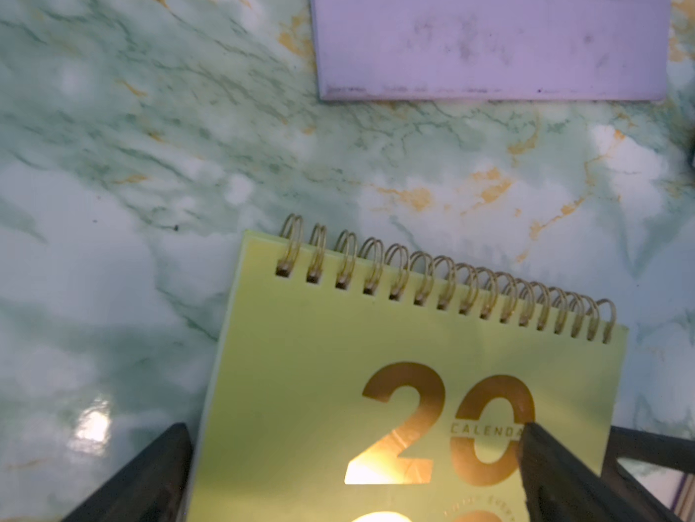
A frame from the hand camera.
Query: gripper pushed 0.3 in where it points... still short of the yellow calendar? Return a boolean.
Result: true
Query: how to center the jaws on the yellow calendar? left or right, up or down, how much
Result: 0.6 in to the right and 0.4 in up to line up with the yellow calendar.
